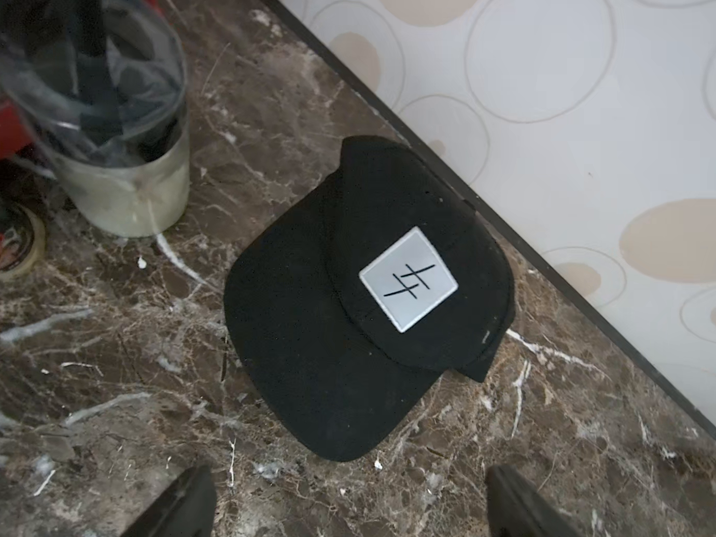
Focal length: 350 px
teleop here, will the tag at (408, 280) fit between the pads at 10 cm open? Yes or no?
Yes.
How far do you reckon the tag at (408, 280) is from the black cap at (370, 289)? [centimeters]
About 2.6 cm, straight-line.
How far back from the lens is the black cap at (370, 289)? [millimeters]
About 229 mm.
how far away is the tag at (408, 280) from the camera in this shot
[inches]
Around 8.9 in.
